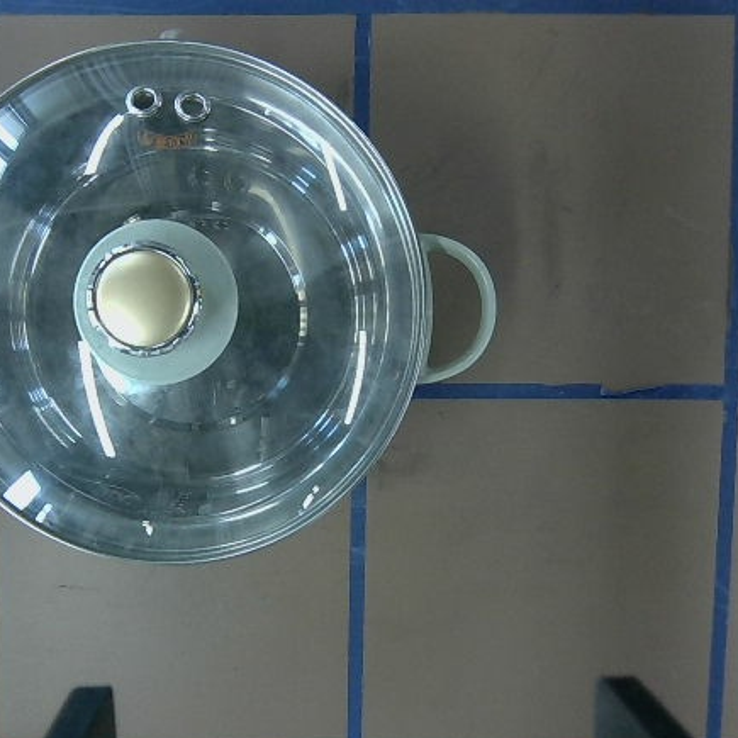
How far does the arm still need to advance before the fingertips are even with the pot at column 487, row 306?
Around 0.214m to go.

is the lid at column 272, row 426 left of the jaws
Yes.

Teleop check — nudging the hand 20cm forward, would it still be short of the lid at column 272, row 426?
Yes.

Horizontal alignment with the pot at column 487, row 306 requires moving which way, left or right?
I'm going with right.

